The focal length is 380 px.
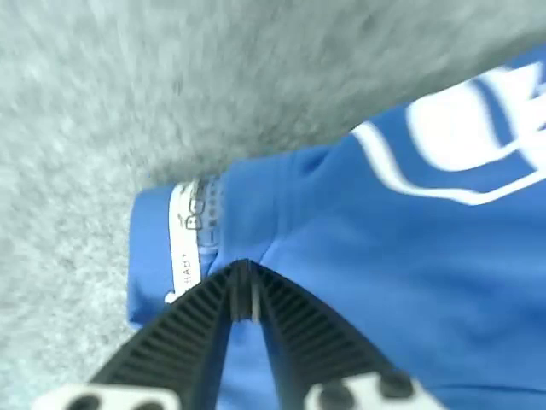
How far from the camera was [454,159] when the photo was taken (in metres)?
0.135

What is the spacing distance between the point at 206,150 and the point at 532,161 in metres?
0.118

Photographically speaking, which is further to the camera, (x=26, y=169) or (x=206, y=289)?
(x=26, y=169)

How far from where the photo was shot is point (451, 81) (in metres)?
0.138

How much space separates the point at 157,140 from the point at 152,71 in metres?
0.025

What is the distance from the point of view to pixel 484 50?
0.443 ft

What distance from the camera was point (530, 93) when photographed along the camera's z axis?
131mm

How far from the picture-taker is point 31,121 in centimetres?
14.8

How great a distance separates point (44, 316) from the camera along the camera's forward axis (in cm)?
17.3

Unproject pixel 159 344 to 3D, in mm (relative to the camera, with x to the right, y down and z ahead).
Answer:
(-26, 33, 91)

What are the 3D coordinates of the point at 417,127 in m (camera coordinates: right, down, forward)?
(0.050, -0.027, 0.133)

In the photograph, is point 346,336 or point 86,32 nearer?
point 346,336

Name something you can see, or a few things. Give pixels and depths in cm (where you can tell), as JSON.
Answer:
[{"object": "collar label", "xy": [189, 231], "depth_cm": 13.7}, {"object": "blue shirt", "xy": [409, 257]}]

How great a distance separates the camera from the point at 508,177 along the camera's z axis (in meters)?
0.135

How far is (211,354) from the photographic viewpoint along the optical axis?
93 millimetres

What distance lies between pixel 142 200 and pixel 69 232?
4.4cm

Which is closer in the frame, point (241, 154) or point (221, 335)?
point (221, 335)
